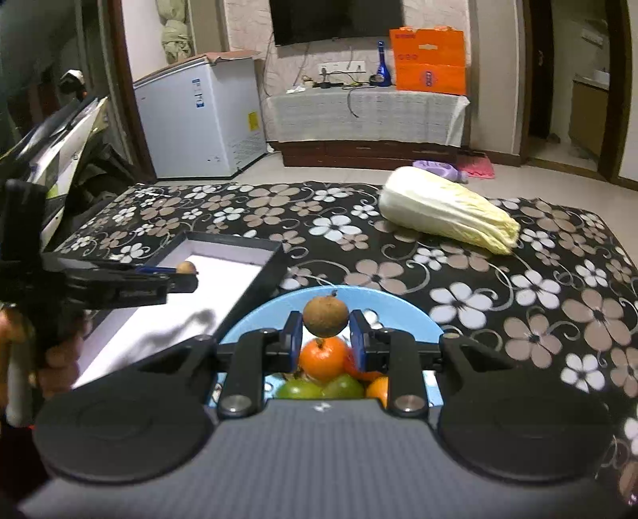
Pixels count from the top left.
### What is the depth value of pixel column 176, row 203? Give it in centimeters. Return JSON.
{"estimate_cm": 60}

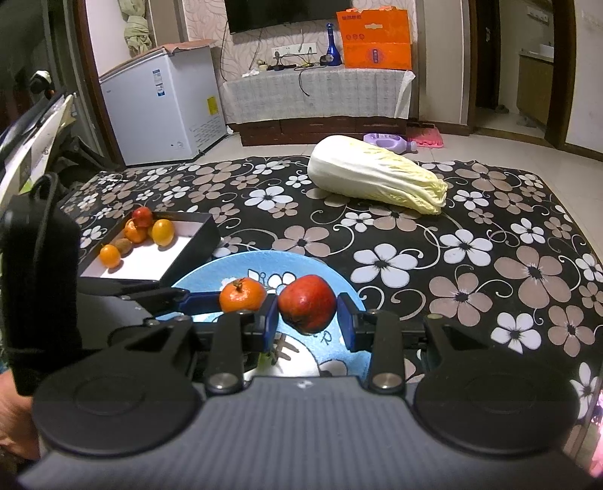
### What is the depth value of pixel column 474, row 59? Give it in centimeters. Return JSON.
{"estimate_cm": 145}

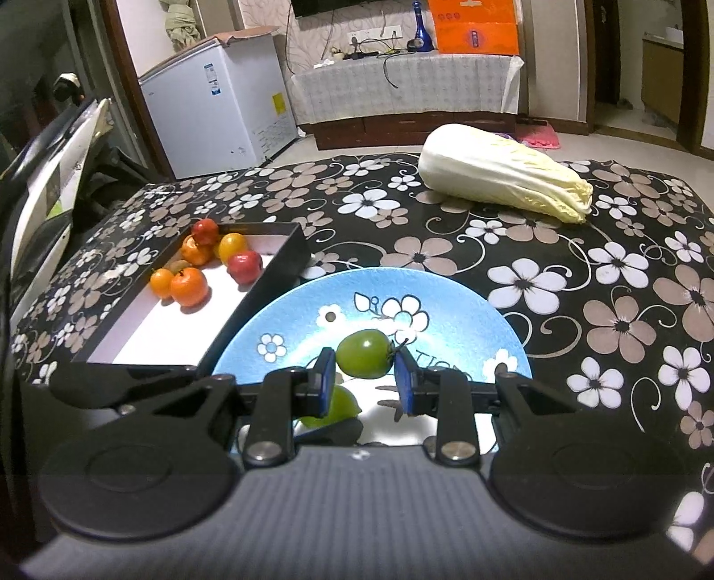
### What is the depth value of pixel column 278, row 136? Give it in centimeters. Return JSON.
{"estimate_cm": 201}

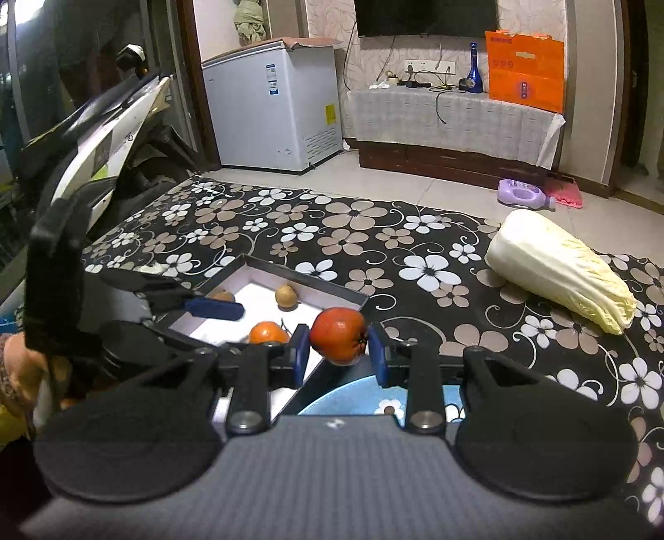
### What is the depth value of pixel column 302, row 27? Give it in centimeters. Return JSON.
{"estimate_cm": 185}

